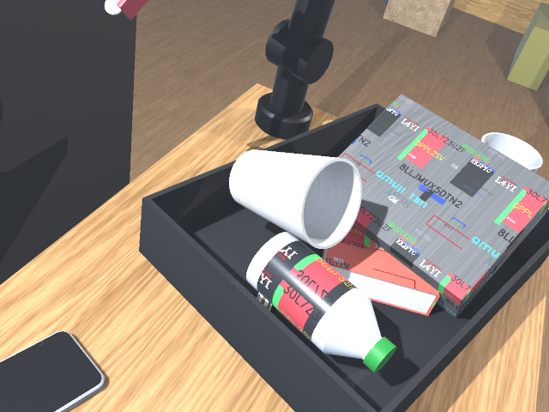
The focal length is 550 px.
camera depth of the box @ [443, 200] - 605 mm
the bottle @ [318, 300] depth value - 488 mm
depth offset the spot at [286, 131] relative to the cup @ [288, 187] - 300 mm
